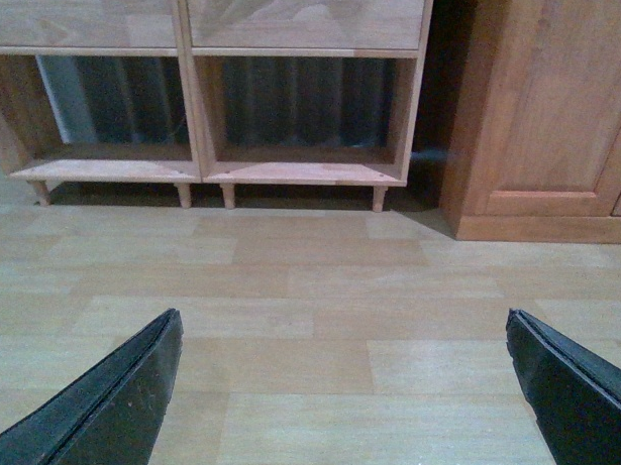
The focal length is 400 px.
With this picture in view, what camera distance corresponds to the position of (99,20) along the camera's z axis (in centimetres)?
98.5

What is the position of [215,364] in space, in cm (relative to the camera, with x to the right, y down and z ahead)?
(-17.5, 24.4, 73.9)

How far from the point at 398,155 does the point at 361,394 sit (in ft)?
2.464

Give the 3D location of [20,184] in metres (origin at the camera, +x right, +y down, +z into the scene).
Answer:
(-1.054, -0.177, 1.446)

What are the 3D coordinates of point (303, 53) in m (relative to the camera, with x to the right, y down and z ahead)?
(-0.018, -0.456, 1.025)

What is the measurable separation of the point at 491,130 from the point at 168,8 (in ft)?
2.773

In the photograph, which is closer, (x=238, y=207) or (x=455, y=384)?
(x=455, y=384)

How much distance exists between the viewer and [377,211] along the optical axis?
1.260 metres

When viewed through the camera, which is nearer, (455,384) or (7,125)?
(455,384)

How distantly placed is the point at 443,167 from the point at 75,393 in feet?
4.094

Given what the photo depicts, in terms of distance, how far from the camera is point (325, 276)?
96.9cm

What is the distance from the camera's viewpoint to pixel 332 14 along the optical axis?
3.202ft

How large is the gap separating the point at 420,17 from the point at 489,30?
163mm

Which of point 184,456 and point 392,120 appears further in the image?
point 392,120

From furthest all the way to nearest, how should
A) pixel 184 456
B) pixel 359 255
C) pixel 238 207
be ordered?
pixel 238 207
pixel 359 255
pixel 184 456

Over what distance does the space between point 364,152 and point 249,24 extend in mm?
588

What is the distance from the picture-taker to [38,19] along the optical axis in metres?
0.989

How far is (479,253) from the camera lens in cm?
105.6

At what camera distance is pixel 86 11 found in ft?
3.200

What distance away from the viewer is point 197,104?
1097 millimetres

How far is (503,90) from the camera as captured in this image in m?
0.944

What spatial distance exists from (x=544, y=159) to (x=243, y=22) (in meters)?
0.835

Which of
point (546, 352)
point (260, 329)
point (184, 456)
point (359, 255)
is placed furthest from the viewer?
point (359, 255)
